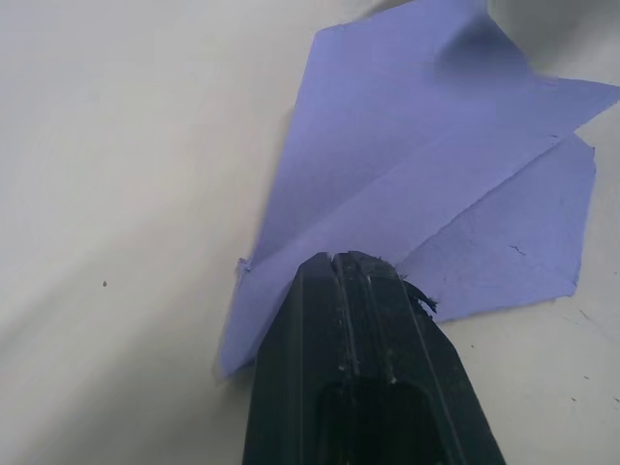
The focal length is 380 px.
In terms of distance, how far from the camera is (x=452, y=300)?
0.323ft

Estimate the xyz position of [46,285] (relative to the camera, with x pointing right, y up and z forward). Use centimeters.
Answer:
(-6.7, -1.4, 9.6)

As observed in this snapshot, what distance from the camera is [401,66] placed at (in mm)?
135

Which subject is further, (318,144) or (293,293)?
(318,144)

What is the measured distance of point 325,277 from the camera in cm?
7.5

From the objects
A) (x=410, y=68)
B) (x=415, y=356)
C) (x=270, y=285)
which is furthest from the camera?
(x=410, y=68)

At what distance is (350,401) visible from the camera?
5.5 centimetres

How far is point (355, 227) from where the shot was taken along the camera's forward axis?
0.105 m

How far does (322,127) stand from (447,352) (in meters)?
0.079

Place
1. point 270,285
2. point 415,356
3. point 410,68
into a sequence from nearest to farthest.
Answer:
point 415,356, point 270,285, point 410,68

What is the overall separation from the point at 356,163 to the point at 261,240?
1.51 inches

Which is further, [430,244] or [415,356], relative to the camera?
[430,244]

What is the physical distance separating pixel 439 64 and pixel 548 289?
87 mm

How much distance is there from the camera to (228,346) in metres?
0.089

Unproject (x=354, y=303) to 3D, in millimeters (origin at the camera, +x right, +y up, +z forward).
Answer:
(8, -13, 67)

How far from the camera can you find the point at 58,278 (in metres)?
0.097

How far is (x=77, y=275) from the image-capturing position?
0.321 ft

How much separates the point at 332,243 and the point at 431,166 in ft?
0.136

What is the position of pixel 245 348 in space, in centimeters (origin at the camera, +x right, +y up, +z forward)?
(-1.5, -2.7, 8.7)

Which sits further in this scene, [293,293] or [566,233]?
[566,233]

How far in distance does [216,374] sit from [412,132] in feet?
0.302

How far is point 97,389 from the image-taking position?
85mm

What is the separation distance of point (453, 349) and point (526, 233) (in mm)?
61
